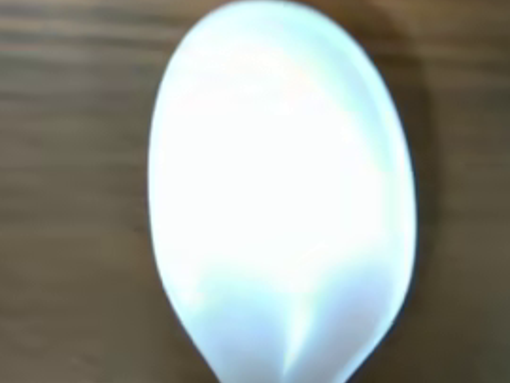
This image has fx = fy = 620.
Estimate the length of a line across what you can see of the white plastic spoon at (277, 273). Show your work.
True size ≈ 3.3 cm
Opposite edges: (161, 273), (410, 273)
Size in pixels = 410 - 161 = 249 px
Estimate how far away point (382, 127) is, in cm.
7.1
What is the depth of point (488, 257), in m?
0.09
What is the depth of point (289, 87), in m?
0.07
